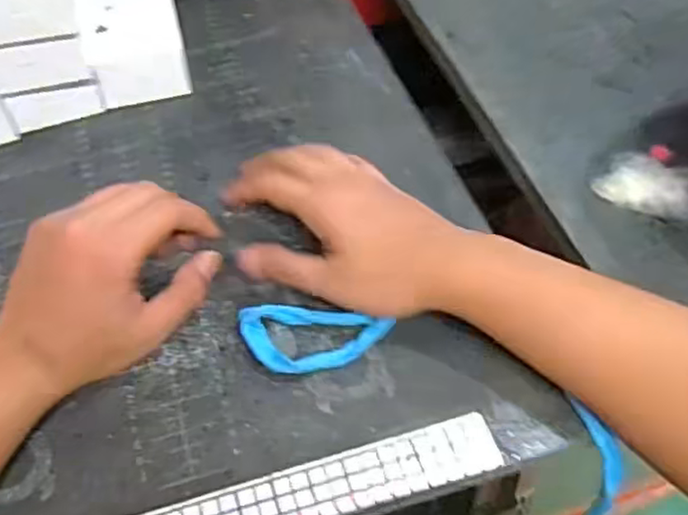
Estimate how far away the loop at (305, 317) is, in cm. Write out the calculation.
Endpoints: (237, 315), (390, 331)
Physical size ≈ 9.2 cm
Apparent size = √((390 - 237)² + (331 - 315)²) = 154 px
Focal length ≈ 650 px
Depth = focal length · physical size / apparent size = 650 · 9.2 / 154 = 38.8 cm
